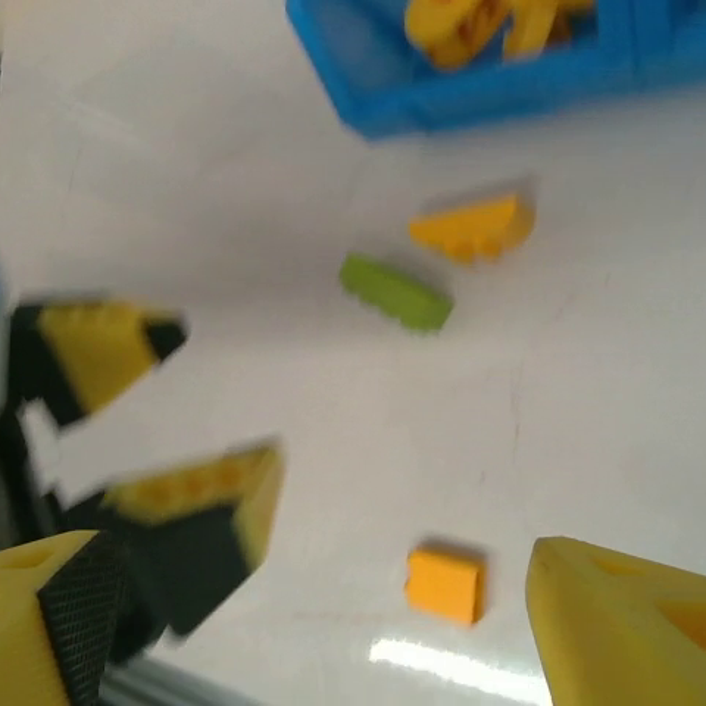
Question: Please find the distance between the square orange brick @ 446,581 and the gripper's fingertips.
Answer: roughly 24.6 cm

